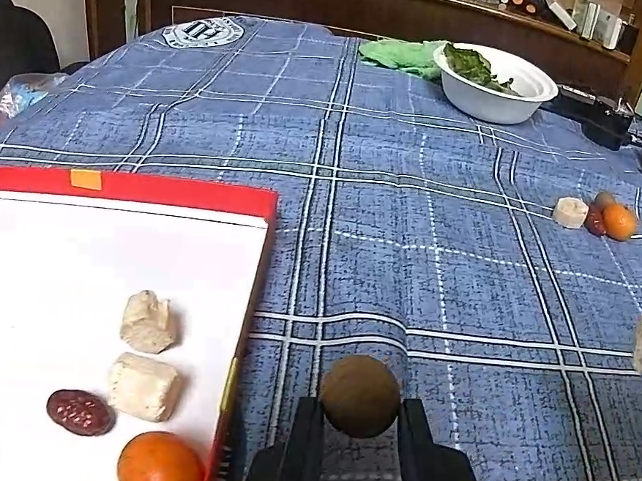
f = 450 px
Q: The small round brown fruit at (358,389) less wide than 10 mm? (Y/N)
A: N
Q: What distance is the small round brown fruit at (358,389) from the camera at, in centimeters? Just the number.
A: 11.5
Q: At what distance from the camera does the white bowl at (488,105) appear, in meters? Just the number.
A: 0.417
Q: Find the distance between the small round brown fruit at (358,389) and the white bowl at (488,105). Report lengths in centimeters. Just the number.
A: 39.4
